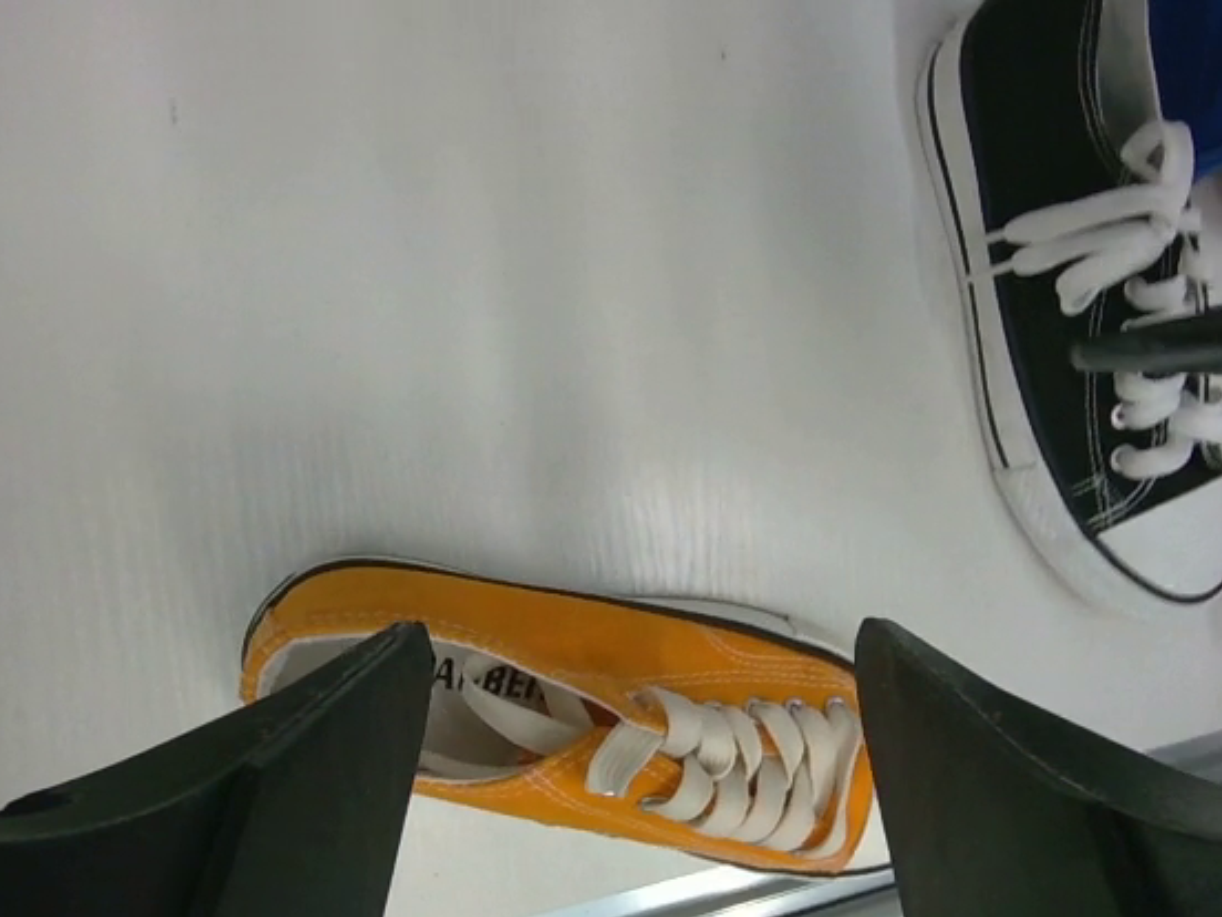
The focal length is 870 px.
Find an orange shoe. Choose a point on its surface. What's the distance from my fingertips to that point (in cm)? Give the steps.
Where the fingertips would meet: pixel (640, 644), depth: about 14.9 cm
Orange shoe: pixel (685, 729), depth: about 23.5 cm
Ahead = object depth - fingertip depth = 23.5 - 14.9 = 8.6 cm
Right of the fingertips: about 1.3 cm
Down from the fingertips: about 3.4 cm
Total distance = sqrt(ahead^2 + right^2 + down^2) = sqrt(8.6^2 + 1.3^2 + 3.4^2) = 9.3 cm
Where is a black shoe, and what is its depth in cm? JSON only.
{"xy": [1070, 220], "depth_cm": 29.3}
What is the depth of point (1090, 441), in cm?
33.1
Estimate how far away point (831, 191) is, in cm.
32.7
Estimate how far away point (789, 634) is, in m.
0.30
